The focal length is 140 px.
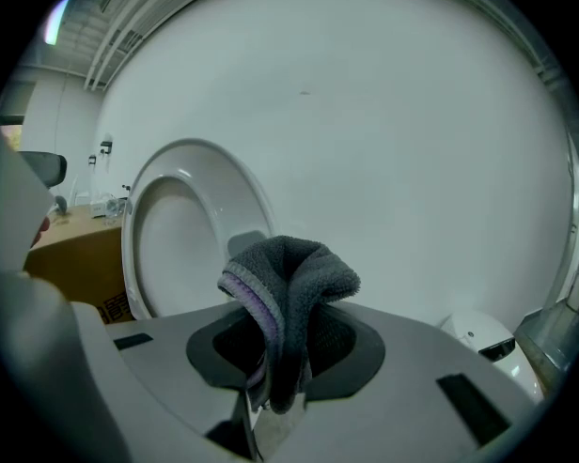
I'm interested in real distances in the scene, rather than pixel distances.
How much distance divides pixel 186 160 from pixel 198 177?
38 millimetres

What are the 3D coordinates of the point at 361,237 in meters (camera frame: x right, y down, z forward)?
(0.062, 0.005, 0.113)

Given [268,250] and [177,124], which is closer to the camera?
[268,250]

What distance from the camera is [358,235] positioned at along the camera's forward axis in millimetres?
114

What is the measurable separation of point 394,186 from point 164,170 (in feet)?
0.91

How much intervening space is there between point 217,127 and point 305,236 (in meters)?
0.16

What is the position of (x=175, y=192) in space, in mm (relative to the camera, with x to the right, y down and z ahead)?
(-154, -52, 156)

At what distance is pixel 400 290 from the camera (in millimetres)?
107

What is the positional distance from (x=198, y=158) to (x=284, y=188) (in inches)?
4.38

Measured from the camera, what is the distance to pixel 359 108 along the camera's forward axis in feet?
0.34

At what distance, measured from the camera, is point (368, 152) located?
0.11 m

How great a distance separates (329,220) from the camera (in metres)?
0.12

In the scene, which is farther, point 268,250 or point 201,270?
point 201,270

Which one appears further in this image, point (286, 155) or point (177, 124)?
point (177, 124)

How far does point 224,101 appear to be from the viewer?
0.13m

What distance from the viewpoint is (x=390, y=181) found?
10.5 cm

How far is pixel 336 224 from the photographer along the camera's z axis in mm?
117
